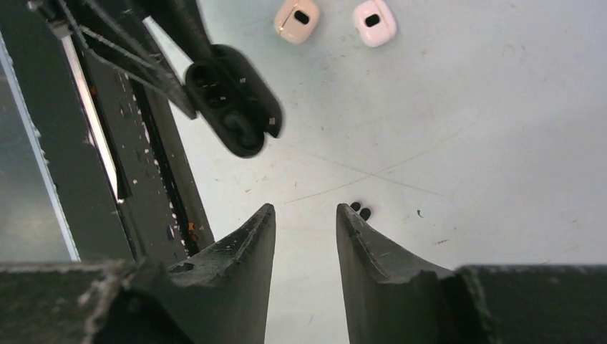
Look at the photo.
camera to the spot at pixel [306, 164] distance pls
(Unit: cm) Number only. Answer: 37.9
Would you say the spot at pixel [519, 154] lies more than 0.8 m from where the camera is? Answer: No.
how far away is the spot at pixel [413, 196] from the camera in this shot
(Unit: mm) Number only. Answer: 388
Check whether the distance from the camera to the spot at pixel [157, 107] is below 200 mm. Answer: No.
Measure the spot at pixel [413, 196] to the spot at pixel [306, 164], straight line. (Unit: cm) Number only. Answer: 14.1
